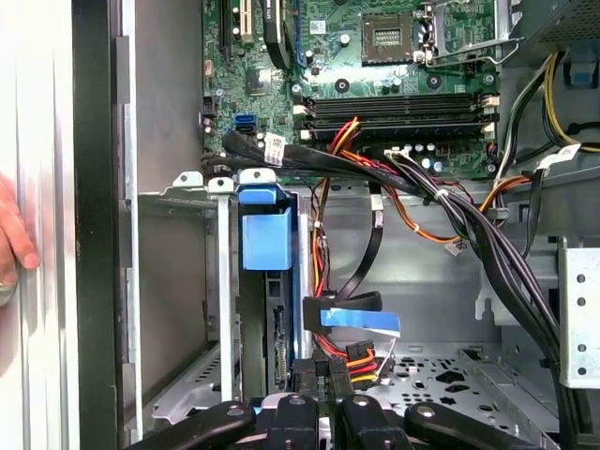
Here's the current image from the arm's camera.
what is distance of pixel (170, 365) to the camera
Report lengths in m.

0.244

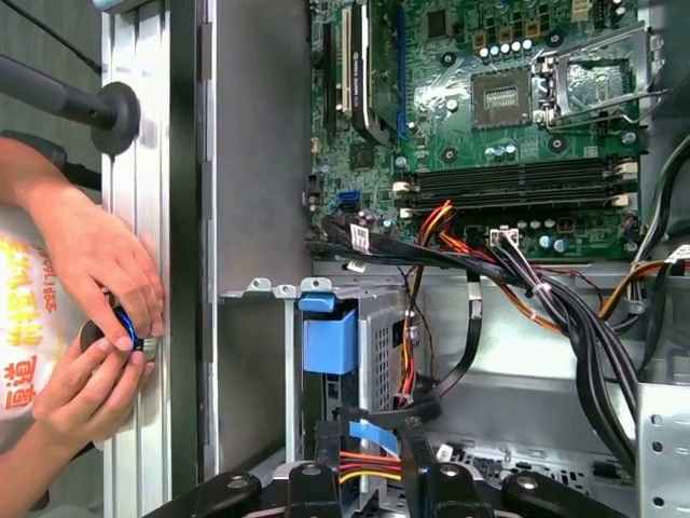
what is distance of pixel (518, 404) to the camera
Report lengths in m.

0.323

